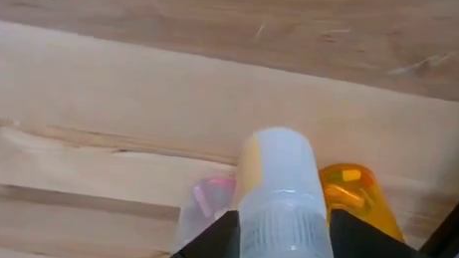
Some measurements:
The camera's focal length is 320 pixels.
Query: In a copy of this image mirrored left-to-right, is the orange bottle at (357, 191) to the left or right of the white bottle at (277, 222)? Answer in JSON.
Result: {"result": "left"}
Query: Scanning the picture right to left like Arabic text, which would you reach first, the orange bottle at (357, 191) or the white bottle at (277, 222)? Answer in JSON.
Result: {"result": "the orange bottle"}
